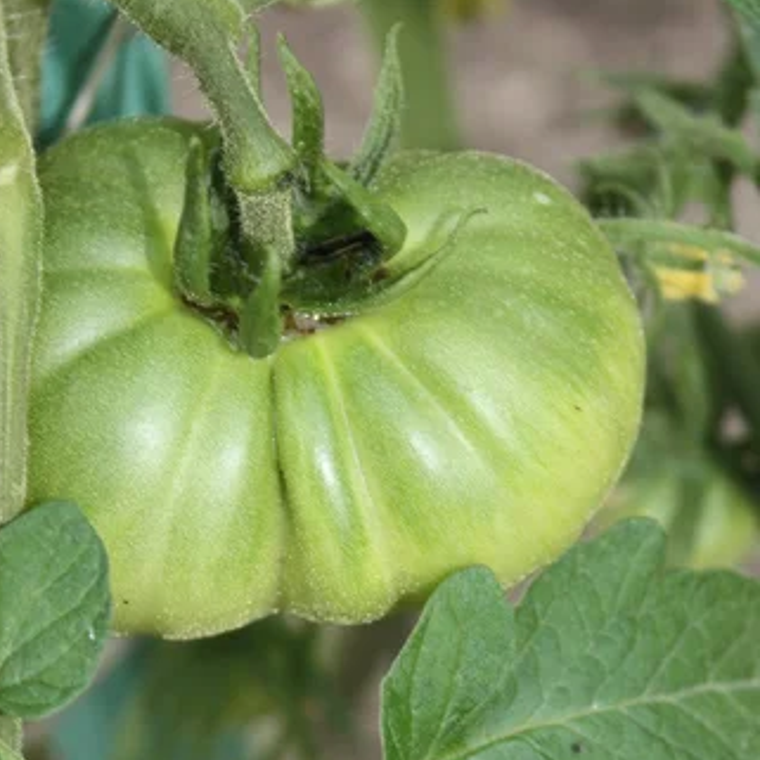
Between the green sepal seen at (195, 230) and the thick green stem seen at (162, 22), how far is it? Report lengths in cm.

2.8 centimeters.

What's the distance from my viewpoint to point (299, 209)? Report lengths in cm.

33.6 centimeters.

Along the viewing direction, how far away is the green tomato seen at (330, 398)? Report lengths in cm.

34.6 centimeters.

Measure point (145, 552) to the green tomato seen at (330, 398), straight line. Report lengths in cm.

3.0 centimeters.

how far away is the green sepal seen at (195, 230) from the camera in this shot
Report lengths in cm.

33.6 centimeters.

